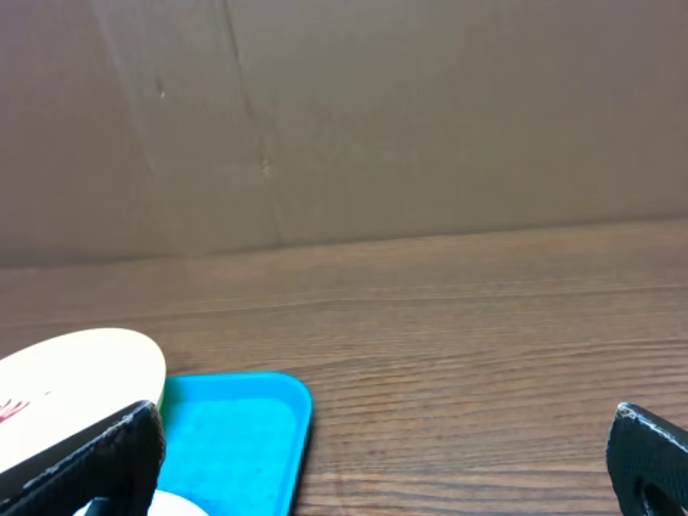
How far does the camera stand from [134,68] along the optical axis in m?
0.565

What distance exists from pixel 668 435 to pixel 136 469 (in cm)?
9.4

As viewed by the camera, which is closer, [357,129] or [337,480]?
[337,480]

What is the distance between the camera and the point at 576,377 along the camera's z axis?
344 mm

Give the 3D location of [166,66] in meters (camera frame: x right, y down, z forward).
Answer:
(-0.206, -0.224, 0.560)

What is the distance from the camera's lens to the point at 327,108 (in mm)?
557

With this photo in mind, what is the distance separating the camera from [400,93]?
1.764 ft

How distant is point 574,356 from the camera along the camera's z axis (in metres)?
0.366

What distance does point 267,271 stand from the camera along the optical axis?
0.596m

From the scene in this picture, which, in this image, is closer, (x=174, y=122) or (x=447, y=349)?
(x=447, y=349)

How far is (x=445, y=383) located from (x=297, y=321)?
175 millimetres

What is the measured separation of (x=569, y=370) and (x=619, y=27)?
376 mm

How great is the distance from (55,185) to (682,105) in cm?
79.8

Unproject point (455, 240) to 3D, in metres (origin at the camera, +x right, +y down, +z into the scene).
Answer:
(0.146, -0.023, 0.598)

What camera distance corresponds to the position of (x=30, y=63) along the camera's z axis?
0.581 metres

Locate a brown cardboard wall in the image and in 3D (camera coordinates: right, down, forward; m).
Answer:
[430, 115], at (0.104, -0.169, 0.544)

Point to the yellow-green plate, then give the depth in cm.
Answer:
[45, 394], 40.2 cm

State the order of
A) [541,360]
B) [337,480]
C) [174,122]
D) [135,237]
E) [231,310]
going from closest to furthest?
[337,480] → [541,360] → [231,310] → [174,122] → [135,237]

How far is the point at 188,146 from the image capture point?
60.5 centimetres
